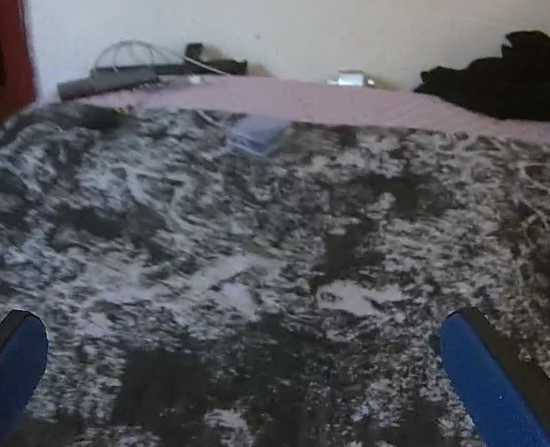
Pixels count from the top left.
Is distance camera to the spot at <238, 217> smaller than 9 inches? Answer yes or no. No.
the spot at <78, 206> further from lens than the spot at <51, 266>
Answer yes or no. Yes.
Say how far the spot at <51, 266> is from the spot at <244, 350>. ~7.3 inches
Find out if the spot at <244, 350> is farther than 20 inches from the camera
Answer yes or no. No.
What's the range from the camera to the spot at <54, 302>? Roughly 11.8 inches.
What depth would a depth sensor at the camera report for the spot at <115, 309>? Roughly 11.9 inches from the viewpoint.
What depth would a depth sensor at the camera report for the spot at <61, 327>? Around 11.1 inches.
